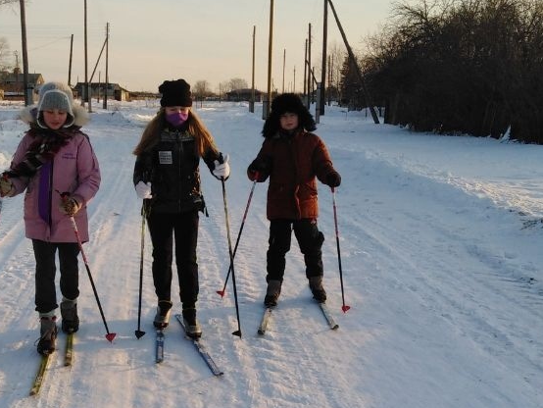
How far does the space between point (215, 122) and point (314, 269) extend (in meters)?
36.5

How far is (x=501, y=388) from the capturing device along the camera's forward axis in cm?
450

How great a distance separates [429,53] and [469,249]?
25989mm

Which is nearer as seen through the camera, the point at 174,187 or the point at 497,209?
the point at 174,187

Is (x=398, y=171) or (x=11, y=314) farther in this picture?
(x=398, y=171)

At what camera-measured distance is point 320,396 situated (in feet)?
14.2

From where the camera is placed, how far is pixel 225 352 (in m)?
5.03

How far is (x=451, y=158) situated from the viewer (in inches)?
768

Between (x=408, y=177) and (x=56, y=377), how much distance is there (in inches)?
419

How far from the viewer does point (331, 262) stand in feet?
26.1

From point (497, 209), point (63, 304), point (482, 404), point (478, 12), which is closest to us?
point (482, 404)

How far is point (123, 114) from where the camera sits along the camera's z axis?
48449mm

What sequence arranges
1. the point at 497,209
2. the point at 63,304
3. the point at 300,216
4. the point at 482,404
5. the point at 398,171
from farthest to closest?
the point at 398,171
the point at 497,209
the point at 300,216
the point at 63,304
the point at 482,404

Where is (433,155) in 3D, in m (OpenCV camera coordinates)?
(4.77, -1.37, 20.42)

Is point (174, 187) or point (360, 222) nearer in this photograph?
point (174, 187)

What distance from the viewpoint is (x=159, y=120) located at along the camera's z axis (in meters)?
5.50

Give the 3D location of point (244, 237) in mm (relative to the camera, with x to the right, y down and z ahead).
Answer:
(-391, 484, 9041)

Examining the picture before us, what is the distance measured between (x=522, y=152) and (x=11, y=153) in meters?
15.4

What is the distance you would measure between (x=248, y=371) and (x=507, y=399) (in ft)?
5.73

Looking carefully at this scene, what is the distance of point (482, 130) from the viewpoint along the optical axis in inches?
1151

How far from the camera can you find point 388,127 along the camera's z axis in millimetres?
36043

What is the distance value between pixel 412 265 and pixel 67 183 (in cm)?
436

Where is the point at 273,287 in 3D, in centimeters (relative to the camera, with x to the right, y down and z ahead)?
(1, 80, 613)
